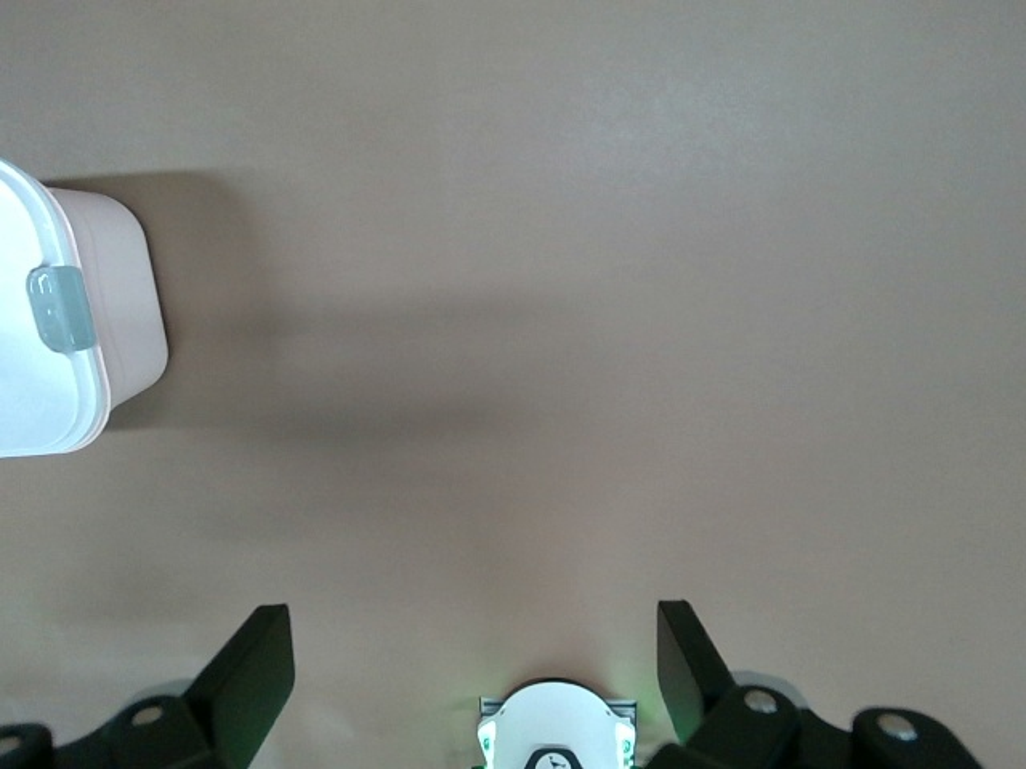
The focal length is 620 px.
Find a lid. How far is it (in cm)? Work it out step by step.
Location: (55, 391)
Edges: (54, 201), (54, 452)
Span in the image = 452 - 201 = 251 px
Real span ≈ 20.4 cm
Depth = focal length · real span / span in the image = 620 · 20.4 / 251 = 50.4 cm
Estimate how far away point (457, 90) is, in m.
0.553
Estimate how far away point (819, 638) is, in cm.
69.0
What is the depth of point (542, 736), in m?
0.672
